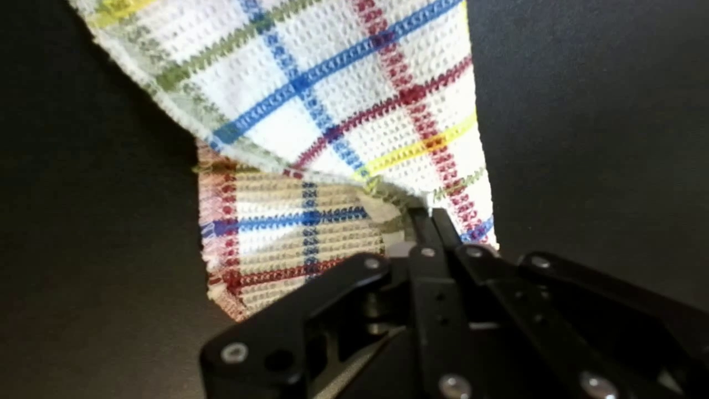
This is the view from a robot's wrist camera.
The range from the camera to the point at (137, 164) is 17.3 cm.
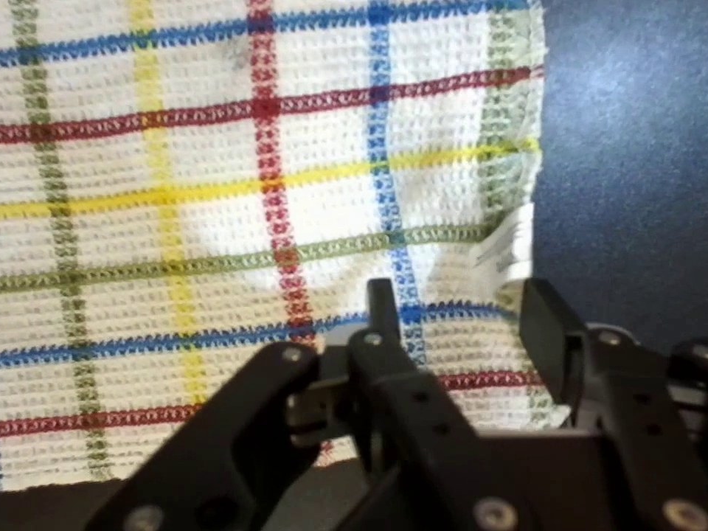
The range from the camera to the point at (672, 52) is 19.7 cm.
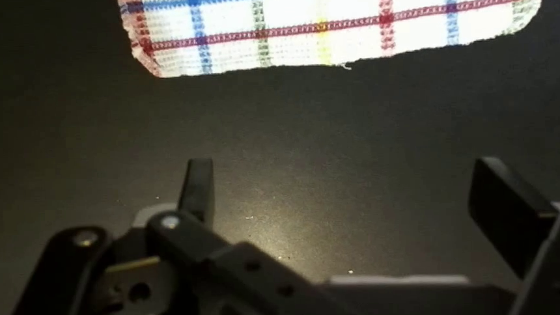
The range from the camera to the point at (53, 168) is 39.4 cm.
